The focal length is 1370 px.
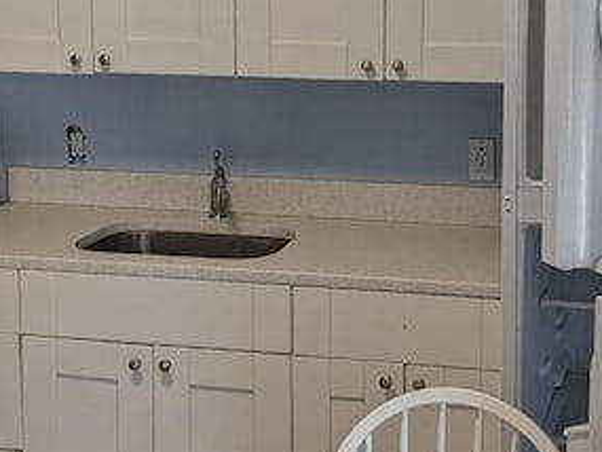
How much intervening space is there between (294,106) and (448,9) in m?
0.62

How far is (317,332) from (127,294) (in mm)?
451

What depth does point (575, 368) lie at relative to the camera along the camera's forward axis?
3.25 metres

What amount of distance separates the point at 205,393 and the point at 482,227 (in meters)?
0.83

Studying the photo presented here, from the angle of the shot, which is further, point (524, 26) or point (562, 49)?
point (524, 26)

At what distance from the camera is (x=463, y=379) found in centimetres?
299

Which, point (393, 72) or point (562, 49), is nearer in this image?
point (562, 49)

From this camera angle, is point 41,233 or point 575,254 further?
point 41,233

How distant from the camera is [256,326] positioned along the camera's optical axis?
10.1ft

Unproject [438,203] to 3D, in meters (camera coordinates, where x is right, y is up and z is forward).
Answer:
(0.35, 0.06, 3.49)

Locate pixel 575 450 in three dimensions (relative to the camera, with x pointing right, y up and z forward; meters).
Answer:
(0.41, -0.34, 2.09)

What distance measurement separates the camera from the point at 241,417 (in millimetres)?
3141

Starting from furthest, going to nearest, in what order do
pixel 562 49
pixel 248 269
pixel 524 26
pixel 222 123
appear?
pixel 222 123 → pixel 248 269 → pixel 524 26 → pixel 562 49

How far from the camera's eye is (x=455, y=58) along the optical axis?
10.2 ft

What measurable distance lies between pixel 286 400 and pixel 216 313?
25 cm

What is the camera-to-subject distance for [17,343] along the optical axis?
3.24 m

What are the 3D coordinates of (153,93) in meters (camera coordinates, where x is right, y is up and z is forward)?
(-0.39, 0.35, 3.64)

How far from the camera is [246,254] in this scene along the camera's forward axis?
11.6 ft

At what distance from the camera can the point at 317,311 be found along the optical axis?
3040 mm

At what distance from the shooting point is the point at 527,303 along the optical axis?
2571 mm

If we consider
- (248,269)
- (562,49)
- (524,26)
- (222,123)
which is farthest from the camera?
(222,123)

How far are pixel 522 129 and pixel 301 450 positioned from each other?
103cm

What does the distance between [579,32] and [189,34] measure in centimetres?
151
